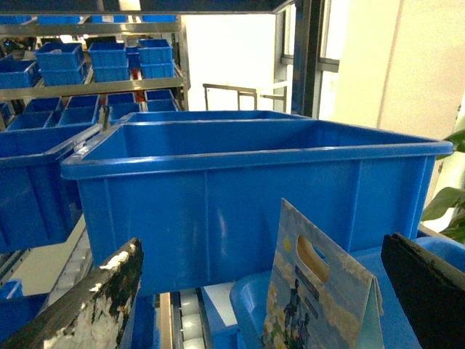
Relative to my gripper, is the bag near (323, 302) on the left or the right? right
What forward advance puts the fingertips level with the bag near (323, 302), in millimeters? 54
